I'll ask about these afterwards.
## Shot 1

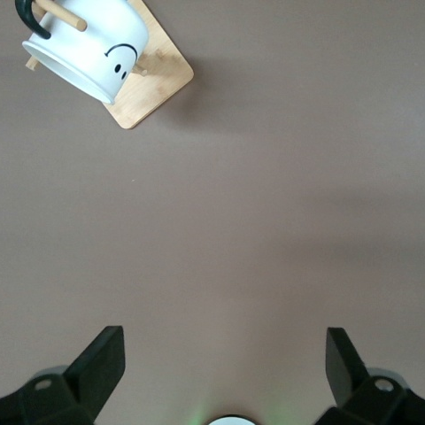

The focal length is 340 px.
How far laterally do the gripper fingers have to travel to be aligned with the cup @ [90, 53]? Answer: left 13.6 cm
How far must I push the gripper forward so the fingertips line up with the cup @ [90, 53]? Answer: 17.2 cm
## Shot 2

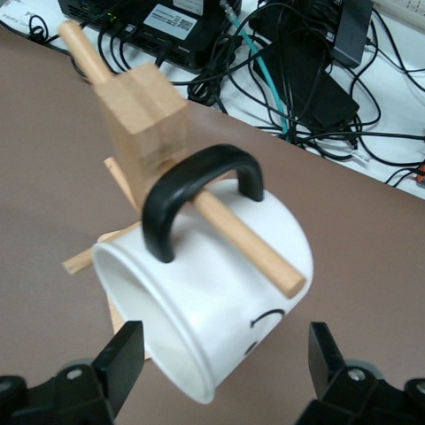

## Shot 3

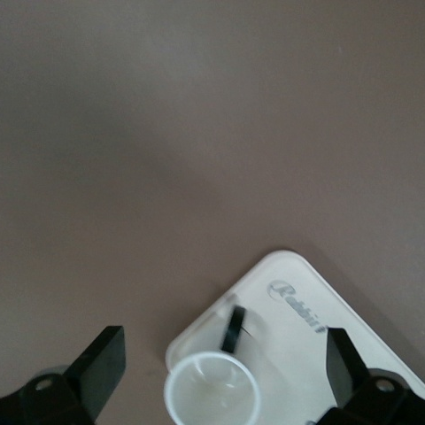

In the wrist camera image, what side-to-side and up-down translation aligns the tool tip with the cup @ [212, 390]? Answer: left 3.2 cm and down 16.5 cm
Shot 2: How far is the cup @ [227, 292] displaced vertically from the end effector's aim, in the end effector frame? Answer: up 3.0 cm
